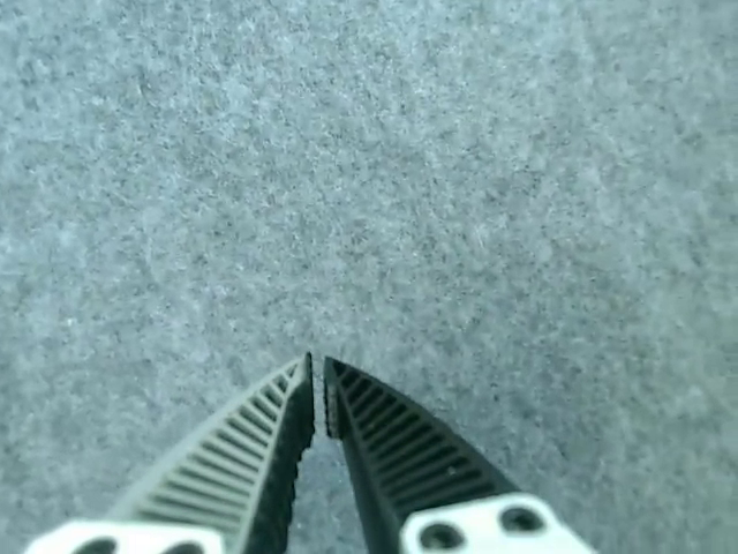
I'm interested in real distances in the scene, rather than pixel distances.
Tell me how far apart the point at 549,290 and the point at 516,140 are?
42 millimetres

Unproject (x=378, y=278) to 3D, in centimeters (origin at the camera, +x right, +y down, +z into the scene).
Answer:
(0.5, 0.1, 14.1)

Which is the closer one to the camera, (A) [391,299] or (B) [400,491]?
(B) [400,491]

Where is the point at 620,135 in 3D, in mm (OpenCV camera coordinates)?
(72, -38, 144)

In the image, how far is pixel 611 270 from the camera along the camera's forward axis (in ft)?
0.48

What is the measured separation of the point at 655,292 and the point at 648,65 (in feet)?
0.20

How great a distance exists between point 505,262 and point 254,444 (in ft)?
0.28

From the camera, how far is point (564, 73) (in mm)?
141

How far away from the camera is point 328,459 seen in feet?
0.45

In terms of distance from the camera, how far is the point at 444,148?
0.14 meters

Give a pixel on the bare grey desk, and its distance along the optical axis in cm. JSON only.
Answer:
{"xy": [519, 173], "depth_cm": 14.3}

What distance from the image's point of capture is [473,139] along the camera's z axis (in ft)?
0.46

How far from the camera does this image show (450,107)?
14.0cm

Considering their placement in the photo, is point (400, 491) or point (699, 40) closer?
point (400, 491)

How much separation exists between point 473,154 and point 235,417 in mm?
91

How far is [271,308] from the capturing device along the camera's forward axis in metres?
0.14

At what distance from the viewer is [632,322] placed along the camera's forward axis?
0.486ft
